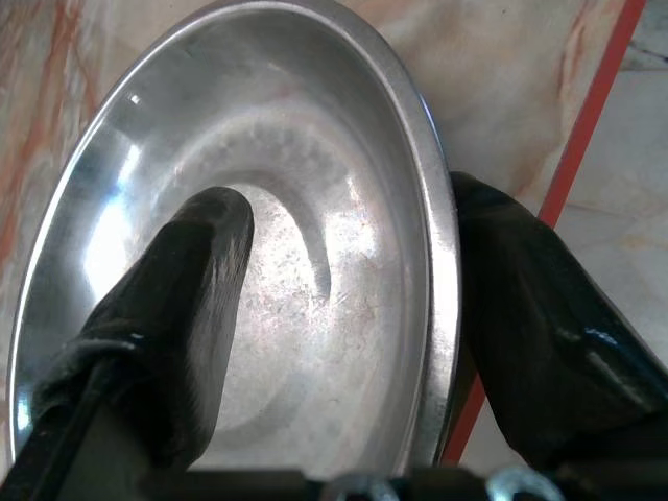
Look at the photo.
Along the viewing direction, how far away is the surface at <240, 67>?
The estimated depth of the surface at <240, 67> from the camera is 14.7 cm.
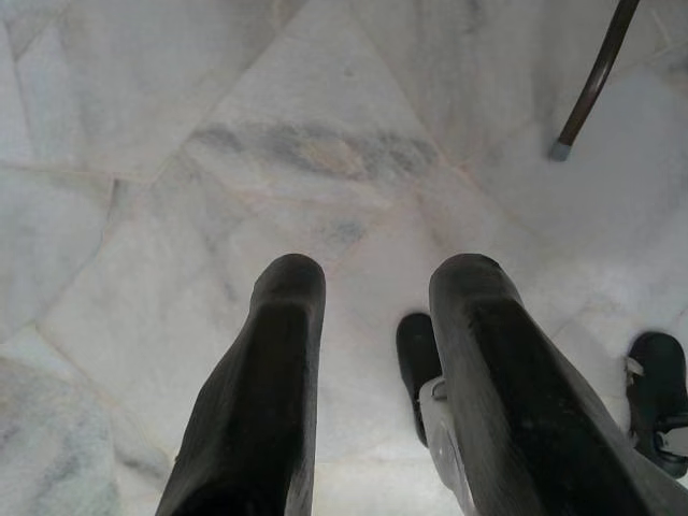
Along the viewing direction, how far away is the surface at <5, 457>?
The estimated depth of the surface at <5, 457> from the camera is 68.1 cm.
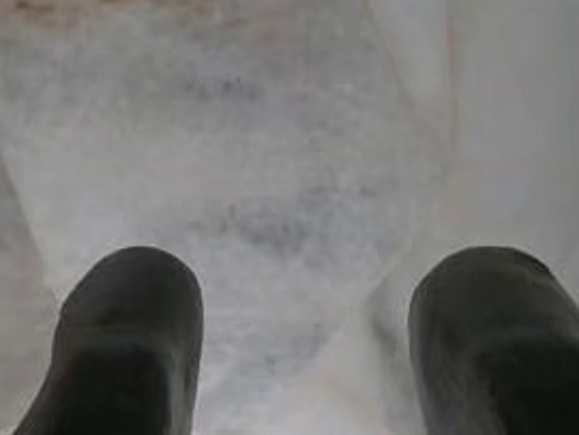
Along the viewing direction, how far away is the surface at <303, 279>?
The estimated depth of the surface at <303, 279> from the camera is 63.3 cm.
